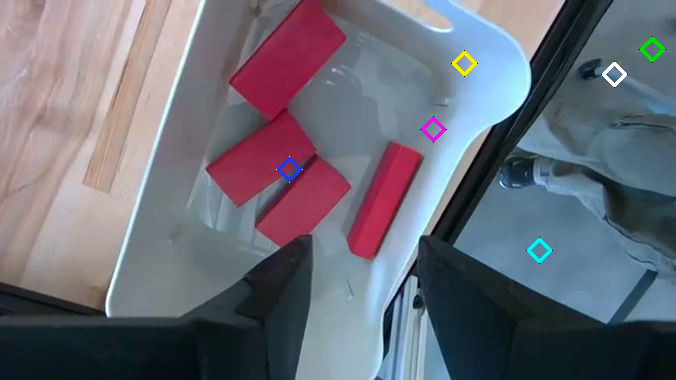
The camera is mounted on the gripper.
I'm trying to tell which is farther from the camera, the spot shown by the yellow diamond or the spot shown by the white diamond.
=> The spot shown by the white diamond
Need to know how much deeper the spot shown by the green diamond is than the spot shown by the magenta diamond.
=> ~94.0cm
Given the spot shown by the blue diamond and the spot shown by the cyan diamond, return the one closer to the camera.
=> The spot shown by the blue diamond
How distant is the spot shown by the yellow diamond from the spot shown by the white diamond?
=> ~130.6cm
